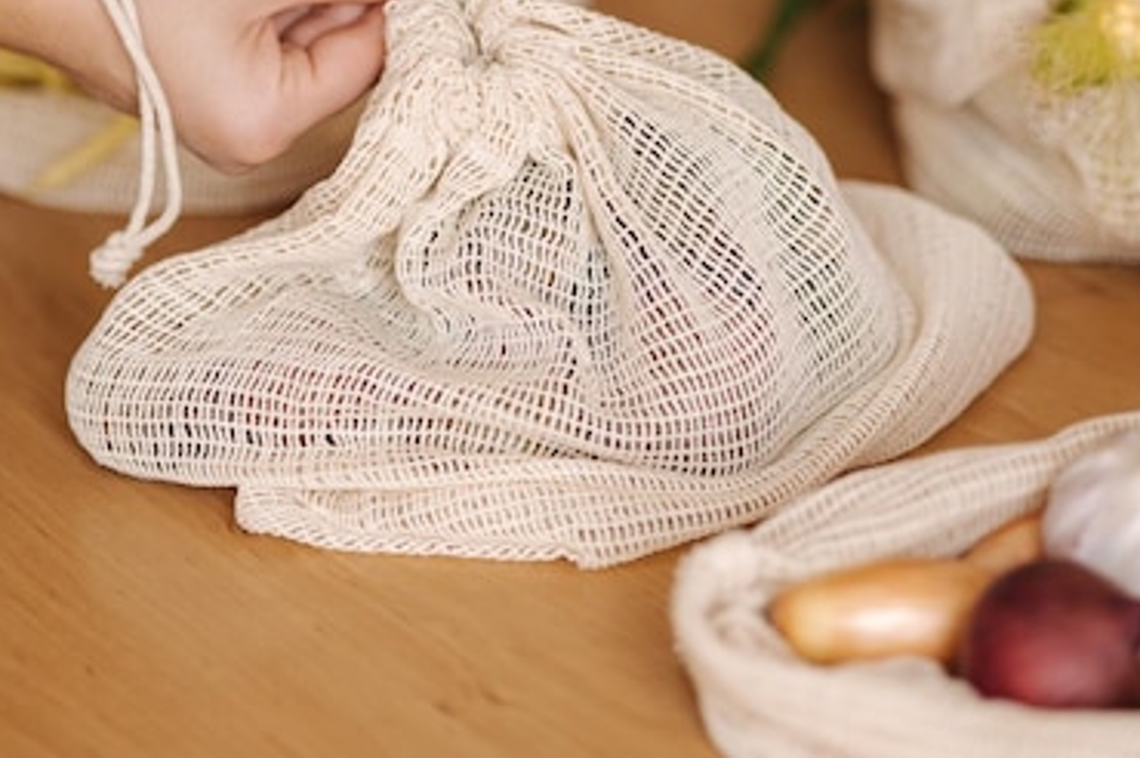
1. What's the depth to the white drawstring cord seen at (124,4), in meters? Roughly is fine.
I'd estimate 1.2 m.
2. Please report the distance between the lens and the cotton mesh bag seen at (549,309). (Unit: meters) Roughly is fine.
1.2 m or so.
